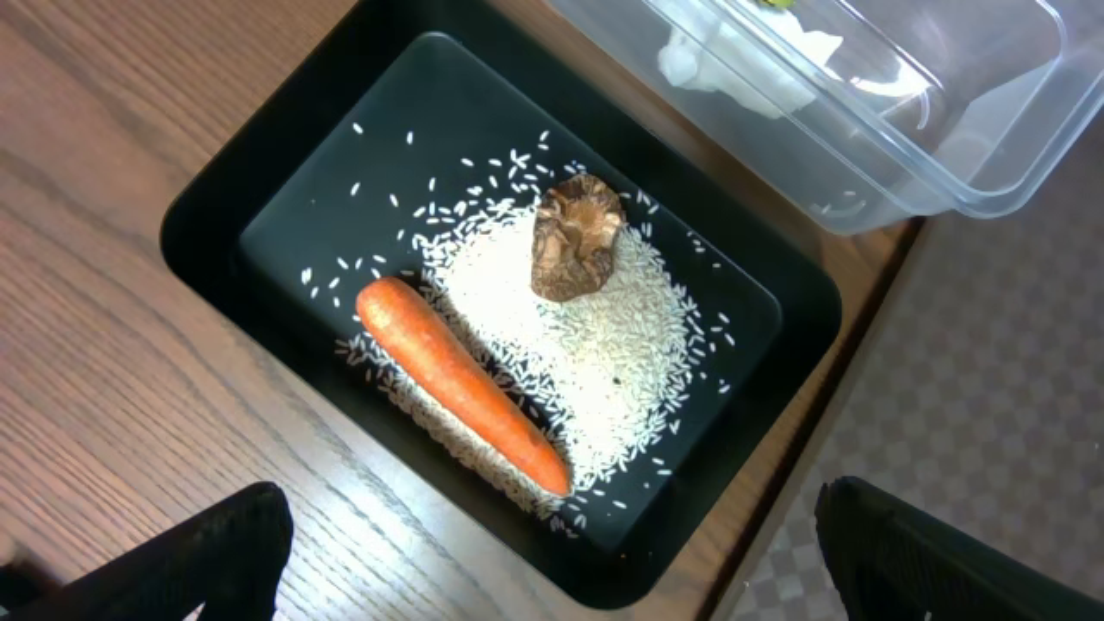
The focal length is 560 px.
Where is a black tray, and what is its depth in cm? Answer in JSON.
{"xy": [426, 69], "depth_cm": 29.6}
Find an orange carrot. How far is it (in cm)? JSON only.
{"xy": [404, 325], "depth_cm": 25.5}
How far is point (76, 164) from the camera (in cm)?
28.4
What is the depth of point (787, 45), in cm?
21.1
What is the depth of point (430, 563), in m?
0.277
